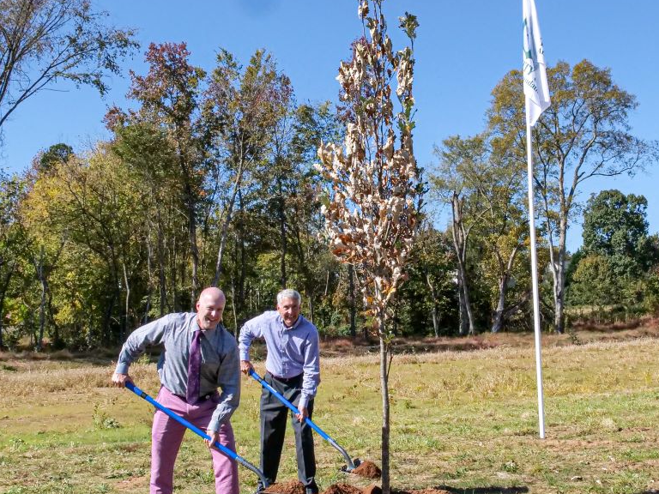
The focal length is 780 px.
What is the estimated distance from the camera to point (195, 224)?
42.6m

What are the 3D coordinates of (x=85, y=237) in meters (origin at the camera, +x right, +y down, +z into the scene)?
(-13.52, -0.48, 45.16)

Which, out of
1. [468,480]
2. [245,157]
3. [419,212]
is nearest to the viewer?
[419,212]

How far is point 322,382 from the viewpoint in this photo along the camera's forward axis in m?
21.6

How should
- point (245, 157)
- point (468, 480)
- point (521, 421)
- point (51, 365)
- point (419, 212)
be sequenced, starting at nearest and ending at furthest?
point (419, 212) < point (468, 480) < point (521, 421) < point (51, 365) < point (245, 157)

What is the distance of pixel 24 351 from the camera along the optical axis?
131 feet

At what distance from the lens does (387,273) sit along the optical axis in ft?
20.6

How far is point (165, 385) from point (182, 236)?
4247 cm

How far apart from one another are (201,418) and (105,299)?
47.3m

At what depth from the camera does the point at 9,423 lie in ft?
50.7

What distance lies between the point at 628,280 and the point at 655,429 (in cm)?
5273

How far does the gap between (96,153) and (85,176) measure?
95.0 inches

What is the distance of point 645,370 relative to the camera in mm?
21663

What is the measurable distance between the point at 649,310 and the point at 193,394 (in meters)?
51.4

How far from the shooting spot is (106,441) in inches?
481

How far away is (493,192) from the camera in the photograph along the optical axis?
162 ft

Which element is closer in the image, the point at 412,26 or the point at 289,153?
the point at 412,26

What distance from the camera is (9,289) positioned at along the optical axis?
50713 millimetres

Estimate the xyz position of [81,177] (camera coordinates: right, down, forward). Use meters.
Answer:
(-13.25, -3.69, 43.58)

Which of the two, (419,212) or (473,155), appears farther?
(473,155)

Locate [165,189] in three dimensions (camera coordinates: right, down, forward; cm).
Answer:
(-810, -286, 3992)

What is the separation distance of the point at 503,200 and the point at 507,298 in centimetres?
961

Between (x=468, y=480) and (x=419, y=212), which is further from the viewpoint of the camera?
(x=468, y=480)
